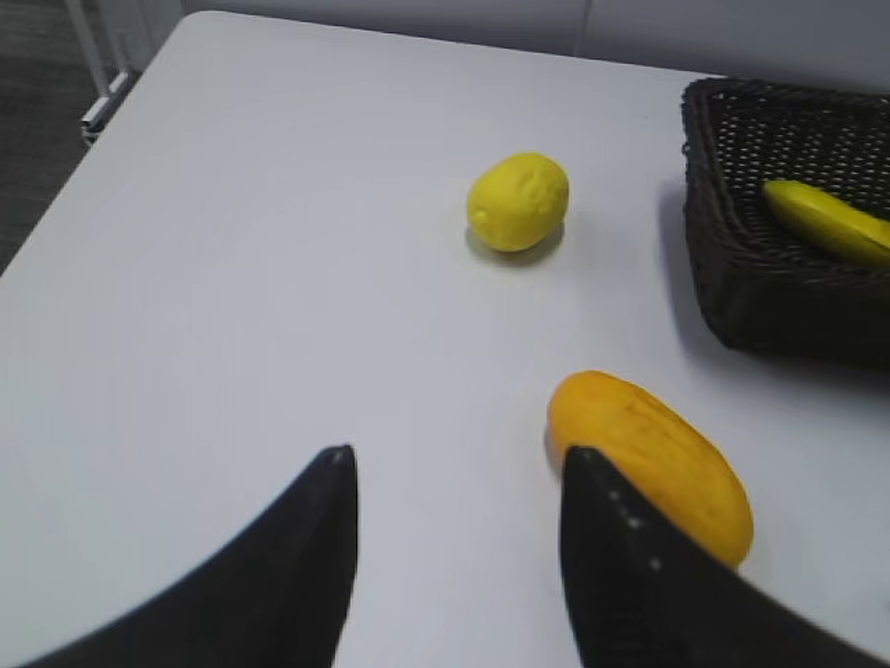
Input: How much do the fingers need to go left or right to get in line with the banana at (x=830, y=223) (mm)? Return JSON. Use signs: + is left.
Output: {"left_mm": -253}
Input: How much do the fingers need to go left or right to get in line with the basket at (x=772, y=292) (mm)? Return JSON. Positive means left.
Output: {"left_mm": -175}
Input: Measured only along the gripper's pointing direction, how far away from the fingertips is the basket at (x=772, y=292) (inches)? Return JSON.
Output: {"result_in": 10.2}
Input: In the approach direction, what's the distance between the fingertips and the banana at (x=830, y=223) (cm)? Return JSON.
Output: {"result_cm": 35.5}
